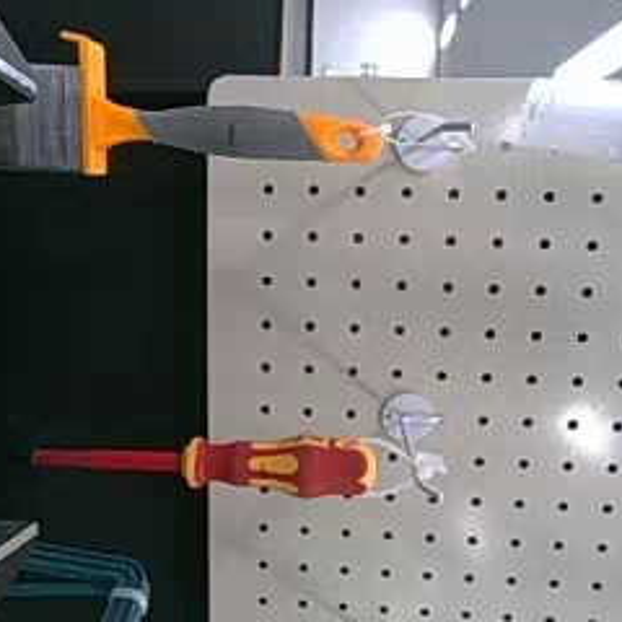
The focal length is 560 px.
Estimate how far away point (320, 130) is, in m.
0.26
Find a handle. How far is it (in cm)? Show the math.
Position in the image: (307, 465)
Opposite edges: (182, 466), (377, 466)
Size in pixels = 377 - 182 = 195 px
Actual size ≈ 9.9 cm
Depth = focal length · actual size / size in pixels = 560 · 9.9 / 195 = 28.4 cm
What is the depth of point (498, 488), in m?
0.38
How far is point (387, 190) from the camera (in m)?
0.35
